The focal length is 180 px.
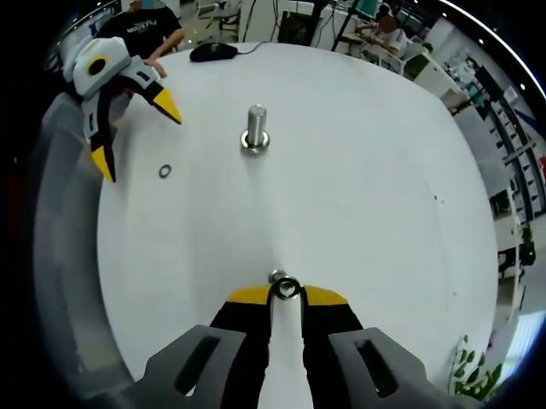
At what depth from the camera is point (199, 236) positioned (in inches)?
7.19

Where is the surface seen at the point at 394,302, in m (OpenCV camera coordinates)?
(0.164, 0.134, 0.194)

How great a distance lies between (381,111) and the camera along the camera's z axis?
1.003 ft

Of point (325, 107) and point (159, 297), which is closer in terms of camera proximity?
point (159, 297)

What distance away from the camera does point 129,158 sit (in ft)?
0.627

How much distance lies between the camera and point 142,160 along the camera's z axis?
0.636 ft

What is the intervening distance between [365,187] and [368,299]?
15.3 cm

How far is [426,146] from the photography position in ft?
1.015

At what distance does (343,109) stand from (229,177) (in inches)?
9.32

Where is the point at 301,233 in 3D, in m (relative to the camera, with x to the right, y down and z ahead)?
(0.025, 0.028, 0.202)

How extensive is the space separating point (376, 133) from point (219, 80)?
0.303 meters

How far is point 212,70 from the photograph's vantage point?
0.872 ft

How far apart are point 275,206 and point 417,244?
23.7 centimetres

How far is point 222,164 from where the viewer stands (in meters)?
0.211

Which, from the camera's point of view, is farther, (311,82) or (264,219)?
(311,82)

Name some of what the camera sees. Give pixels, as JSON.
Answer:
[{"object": "small washer", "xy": [287, 287]}]

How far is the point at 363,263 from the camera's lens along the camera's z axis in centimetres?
20.3
